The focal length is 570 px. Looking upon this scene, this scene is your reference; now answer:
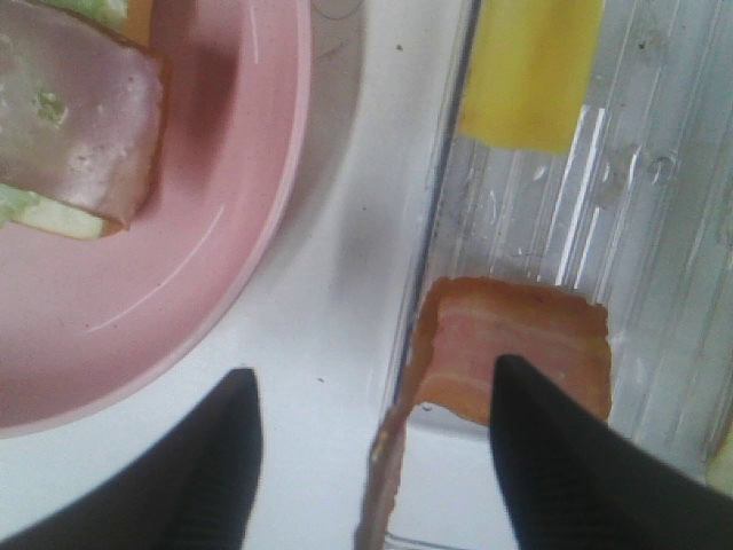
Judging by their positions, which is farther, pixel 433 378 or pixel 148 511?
pixel 433 378

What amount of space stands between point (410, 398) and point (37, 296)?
11.9 cm

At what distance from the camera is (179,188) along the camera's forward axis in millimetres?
167

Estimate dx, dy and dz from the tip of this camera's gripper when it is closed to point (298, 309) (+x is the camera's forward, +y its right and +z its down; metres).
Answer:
(0.061, -0.022, -0.014)

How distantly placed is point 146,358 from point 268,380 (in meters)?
0.043

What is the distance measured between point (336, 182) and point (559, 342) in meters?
0.080

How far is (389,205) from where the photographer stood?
17.2cm

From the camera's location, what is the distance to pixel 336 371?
0.185m

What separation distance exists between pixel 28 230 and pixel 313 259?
0.086 metres

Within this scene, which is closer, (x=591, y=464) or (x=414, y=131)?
(x=591, y=464)

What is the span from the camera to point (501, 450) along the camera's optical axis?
0.381 feet

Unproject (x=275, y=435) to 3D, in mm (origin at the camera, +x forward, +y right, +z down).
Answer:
(191, -30, 60)

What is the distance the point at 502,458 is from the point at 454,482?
85 millimetres

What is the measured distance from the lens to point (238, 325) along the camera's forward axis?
18.3 cm

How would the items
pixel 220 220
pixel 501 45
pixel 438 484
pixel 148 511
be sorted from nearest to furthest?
pixel 148 511
pixel 501 45
pixel 220 220
pixel 438 484

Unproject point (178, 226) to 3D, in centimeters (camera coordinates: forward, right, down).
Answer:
(17.0, -5.6, -0.8)

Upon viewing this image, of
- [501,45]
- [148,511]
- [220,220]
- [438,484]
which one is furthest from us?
[438,484]

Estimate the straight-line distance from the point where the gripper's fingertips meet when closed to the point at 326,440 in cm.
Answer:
7.8

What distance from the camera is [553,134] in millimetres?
82

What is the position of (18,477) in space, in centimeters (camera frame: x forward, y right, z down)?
(19.8, -11.9, 7.6)

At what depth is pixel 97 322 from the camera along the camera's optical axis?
0.175m

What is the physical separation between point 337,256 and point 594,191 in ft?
0.258

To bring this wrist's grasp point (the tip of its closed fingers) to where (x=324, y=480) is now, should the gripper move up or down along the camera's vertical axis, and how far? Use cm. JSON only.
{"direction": "down", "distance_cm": 4.5}

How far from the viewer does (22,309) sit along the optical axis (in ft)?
0.580

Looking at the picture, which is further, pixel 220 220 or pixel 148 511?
pixel 220 220

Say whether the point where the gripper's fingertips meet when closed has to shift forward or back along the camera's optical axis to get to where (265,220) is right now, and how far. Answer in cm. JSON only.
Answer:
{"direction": "forward", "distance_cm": 2.1}

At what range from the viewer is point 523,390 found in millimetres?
101
